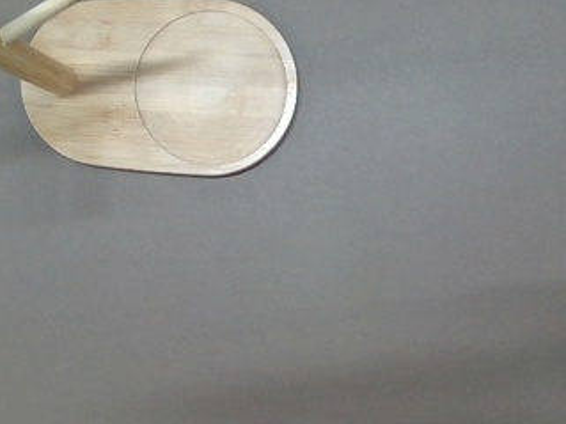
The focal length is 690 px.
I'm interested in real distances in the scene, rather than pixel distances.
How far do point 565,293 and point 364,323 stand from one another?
16.0 cm

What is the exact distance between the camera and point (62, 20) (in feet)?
1.836

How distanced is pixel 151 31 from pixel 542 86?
305mm

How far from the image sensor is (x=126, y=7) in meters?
0.555

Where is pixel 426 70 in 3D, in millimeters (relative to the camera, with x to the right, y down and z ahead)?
(112, -109, 541)

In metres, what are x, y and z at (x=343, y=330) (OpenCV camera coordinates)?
(0.048, 0.095, 0.543)

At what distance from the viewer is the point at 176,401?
1.817ft

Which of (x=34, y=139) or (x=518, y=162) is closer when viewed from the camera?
(x=518, y=162)

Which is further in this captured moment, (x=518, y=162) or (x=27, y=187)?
(x=27, y=187)

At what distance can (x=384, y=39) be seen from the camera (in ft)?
1.786

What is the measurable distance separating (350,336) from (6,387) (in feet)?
0.942

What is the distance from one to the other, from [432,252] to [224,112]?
19.6 cm

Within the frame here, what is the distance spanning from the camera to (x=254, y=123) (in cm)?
54.5

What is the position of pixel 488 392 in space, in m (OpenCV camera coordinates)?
(0.165, 0.145, 0.532)

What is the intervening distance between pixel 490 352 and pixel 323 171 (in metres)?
0.195

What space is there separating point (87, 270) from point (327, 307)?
0.196m

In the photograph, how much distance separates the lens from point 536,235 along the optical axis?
53.1cm

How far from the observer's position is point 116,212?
22.08 inches

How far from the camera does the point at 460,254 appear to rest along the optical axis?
0.536 meters

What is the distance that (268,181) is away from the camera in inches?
21.66
